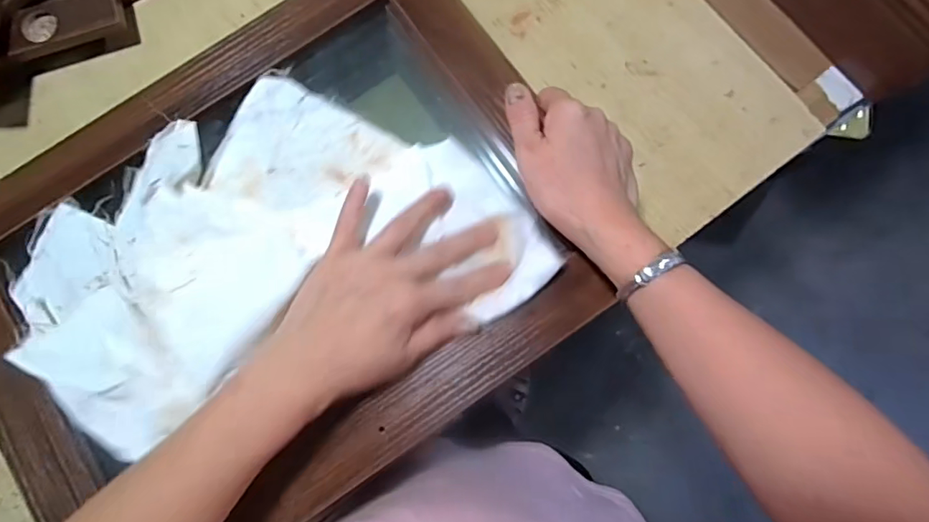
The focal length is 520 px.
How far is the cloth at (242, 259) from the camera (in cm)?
38.0
